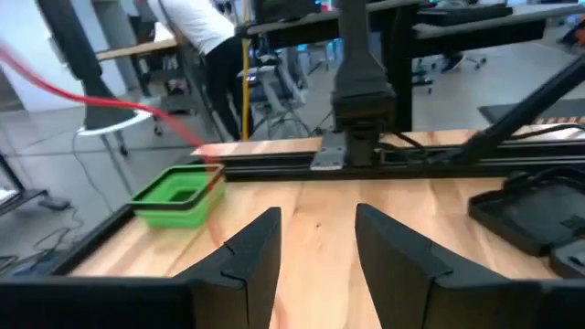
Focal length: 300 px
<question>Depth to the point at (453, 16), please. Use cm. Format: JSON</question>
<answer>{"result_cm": 71.4}</answer>
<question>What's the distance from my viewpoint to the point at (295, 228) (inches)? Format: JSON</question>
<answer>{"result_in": 15.3}</answer>
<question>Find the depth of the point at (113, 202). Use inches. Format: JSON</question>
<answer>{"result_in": 83.1}</answer>
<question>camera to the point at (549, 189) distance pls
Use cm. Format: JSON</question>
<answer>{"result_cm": 36.2}</answer>
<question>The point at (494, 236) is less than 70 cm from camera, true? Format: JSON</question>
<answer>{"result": true}</answer>
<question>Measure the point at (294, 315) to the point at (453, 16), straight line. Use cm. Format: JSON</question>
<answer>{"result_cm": 77.2}</answer>
